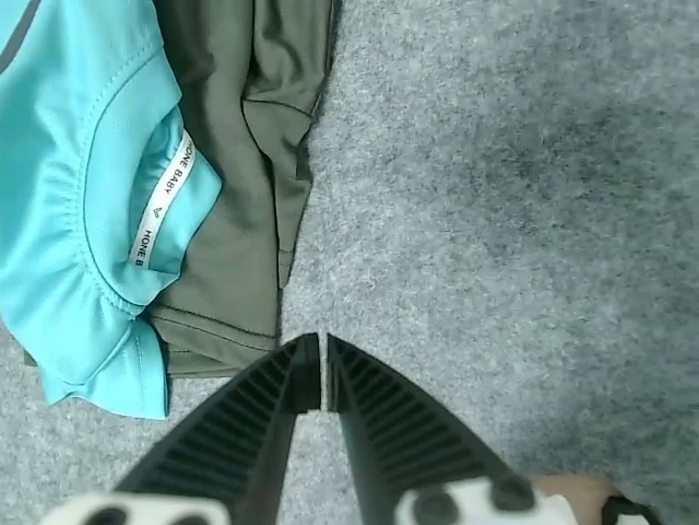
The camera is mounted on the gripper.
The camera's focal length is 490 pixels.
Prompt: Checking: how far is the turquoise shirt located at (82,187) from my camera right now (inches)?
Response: 8.1 inches

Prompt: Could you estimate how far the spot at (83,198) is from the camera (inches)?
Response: 8.1 inches

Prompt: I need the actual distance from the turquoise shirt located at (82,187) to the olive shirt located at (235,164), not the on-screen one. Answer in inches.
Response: 2.6 inches

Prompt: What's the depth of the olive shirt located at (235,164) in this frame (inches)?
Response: 9.2 inches

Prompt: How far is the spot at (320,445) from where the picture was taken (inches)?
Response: 9.6 inches

